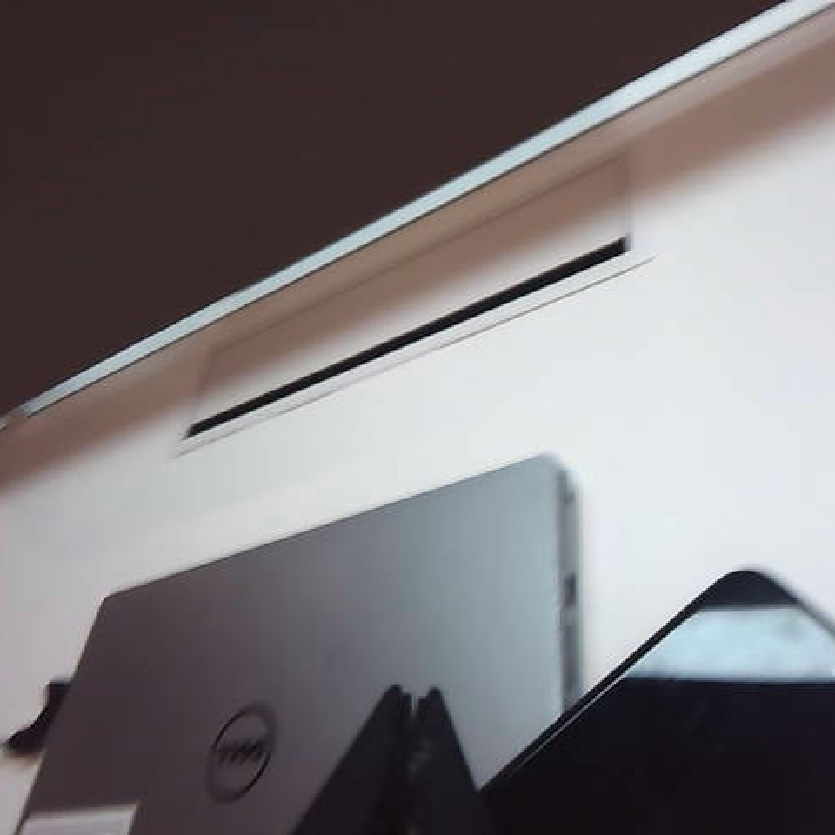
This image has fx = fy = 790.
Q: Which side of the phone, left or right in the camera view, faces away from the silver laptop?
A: right
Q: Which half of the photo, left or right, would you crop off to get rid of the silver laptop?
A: left
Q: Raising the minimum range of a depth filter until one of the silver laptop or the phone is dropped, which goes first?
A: the phone
